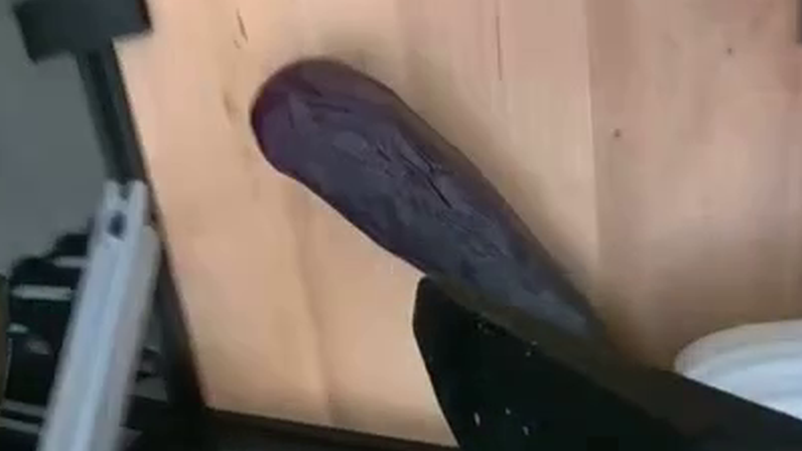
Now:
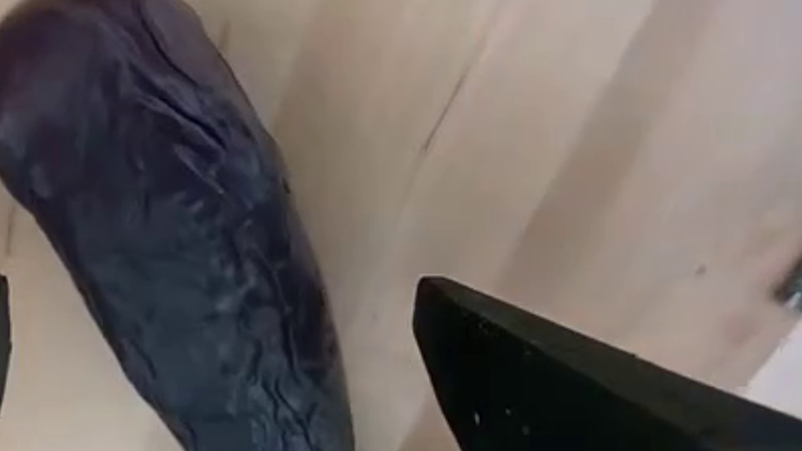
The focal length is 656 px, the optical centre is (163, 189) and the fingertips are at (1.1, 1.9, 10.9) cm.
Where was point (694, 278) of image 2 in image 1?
[729, 57]
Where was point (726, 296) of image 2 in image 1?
[762, 59]
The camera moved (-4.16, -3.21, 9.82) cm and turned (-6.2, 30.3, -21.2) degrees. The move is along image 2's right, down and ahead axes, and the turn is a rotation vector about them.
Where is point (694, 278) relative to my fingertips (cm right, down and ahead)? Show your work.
Match in image 1: (729, 57)
Lens distortion: small
With the camera's turn undone = (729, 57) rotated by (6.2, -30.3, 21.2) degrees = (310, 134)
Shift in x = 310 - 694 = -384 px
Pixels from centre = 310 - 163 = 147 px
Depth = (focal length * move right - pixels from centre * move ahead) / shift = (656 * (-4.16) - 147 * 9.82) / (-384) = (-2728.96 - 1443.54) / (-384) = -4172.5 / (-384) = 10.9 cm
Right of the camera = (x - centre x) * depth / focal length = (694 - 163) * 10.9 / 656 = 8.8 cm
Down from the camera = (y - centre y) * depth / focal length = (278 - 189) * 10.9 / 656 = 1.5 cm
From the fingertips = (right, down, depth) - fingertips = (8.8, 1.5, 10.9) - (1.1, 1.9, 10.9) = (7.7, -0.4, 0.0) cm
Between the fingers? no
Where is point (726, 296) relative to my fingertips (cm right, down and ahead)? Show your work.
Match in image 1: (762, 59)
Lens distortion: small
With the camera's turn undone = (762, 59) rotated by (6.2, -30.3, 21.2) degrees = (327, 144)
Shift in x = 327 - 726 = -399 px
Pixels from centre = 327 - 163 = 164 px
Depth = (focal length * move right - pixels from centre * move ahead) / shift = (656 * (-4.16) - 164 * 9.82) / (-399) = (-2728.96 - 1610.48) / (-399) = -4339.44 / (-399) = 10.9 cm
Right of the camera = (x - centre x) * depth / focal length = (726 - 163) * 10.9 / 656 = 9.4 cm
Down from the camera = (y - centre y) * depth / focal length = (296 - 189) * 10.9 / 656 = 1.8 cm
From the fingertips = (right, down, depth) - fingertips = (9.4, 1.8, 10.9) - (1.1, 1.9, 10.9) = (8.3, -0.1, 0.0) cm
Between the fingers? no
